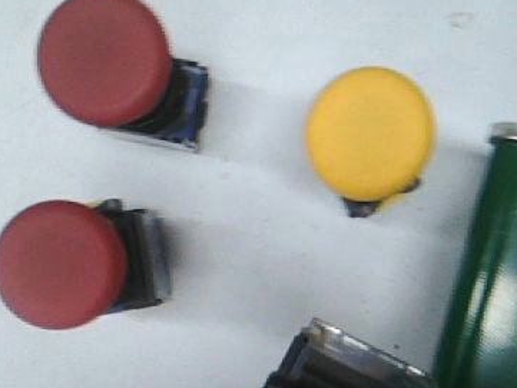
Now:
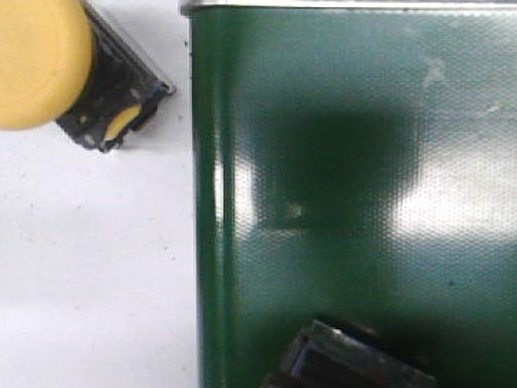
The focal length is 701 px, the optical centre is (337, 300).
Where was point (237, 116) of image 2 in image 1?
[515, 223]
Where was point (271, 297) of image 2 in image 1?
[505, 362]
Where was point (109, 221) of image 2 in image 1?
[325, 270]
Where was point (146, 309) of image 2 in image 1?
hidden
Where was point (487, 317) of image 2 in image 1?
out of view
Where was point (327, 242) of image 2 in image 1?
out of view
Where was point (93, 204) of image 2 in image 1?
[316, 254]
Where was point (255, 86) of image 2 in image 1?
out of view
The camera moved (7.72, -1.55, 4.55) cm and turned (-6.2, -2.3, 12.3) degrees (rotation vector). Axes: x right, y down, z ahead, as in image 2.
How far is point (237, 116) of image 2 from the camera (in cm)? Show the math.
Same point in image 1: (515, 223)
Lens distortion: small
Without the rotation = (515, 223) rotated by (6.2, 2.3, -12.3) degrees = (520, 104)
Parallax in x = 520 - 237 = 283 px
Pixels from centre = 520 - 337 = 183 px
Depth = (focal length * move right - pixels from centre * move ahead) / parallax = (701 * 7.72 - 183 * 4.55) / 283 = (5411.72 - 832.65) / 283 = 4579.07 / 283 = 16.2 cm
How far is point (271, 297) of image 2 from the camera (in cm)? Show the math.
Same point in image 1: (505, 362)
Lens distortion: small
Without the rotation = (505, 362) rotated by (6.2, 2.3, -12.3) degrees = (536, 246)
Parallax in x = 536 - 271 = 265 px
Pixels from centre = 536 - 337 = 199 px
Depth = (focal length * move right - pixels from centre * move ahead) / parallax = (701 * 7.72 - 199 * 4.55) / 265 = (5411.72 - 905.45) / 265 = 4506.27 / 265 = 17.0 cm
